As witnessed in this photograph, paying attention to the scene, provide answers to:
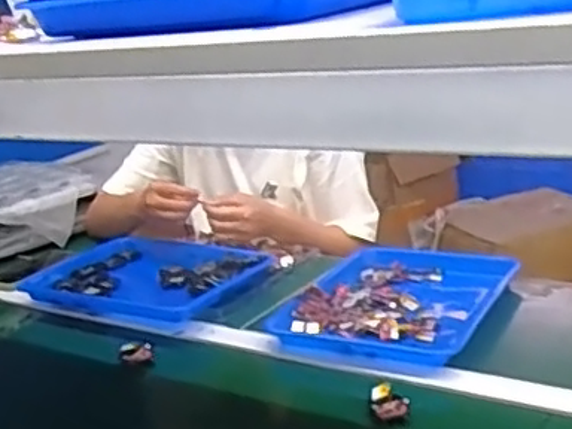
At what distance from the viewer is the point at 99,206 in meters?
1.469

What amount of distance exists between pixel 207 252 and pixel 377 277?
0.274 m

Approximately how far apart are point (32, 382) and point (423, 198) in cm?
159.9

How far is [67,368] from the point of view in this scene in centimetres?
171.6

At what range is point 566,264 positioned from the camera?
2.451m

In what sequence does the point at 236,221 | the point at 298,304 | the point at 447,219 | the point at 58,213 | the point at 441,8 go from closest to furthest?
the point at 441,8
the point at 298,304
the point at 236,221
the point at 58,213
the point at 447,219

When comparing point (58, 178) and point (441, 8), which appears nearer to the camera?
point (441, 8)

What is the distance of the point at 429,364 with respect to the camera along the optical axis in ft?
3.016

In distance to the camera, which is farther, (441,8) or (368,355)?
(368,355)

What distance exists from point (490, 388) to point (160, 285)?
20.73 inches

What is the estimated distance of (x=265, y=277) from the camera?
46.48 inches

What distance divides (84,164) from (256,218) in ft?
1.247

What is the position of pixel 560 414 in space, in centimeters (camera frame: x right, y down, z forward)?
(26.1, 19.1, 79.9)

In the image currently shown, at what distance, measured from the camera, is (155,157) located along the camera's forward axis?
146.3cm

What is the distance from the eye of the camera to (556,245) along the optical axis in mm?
2474

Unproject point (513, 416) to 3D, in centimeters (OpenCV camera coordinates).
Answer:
(21.9, 19.5, 80.9)

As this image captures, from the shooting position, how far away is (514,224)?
2561mm

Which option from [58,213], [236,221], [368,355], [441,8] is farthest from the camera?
[58,213]

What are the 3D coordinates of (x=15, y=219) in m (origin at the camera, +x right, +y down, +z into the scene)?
(-0.455, 0.009, 1.384)

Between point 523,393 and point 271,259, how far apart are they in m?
0.447

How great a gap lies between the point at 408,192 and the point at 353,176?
4.918 ft

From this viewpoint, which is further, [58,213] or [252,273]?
[58,213]

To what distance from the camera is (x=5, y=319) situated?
1395mm
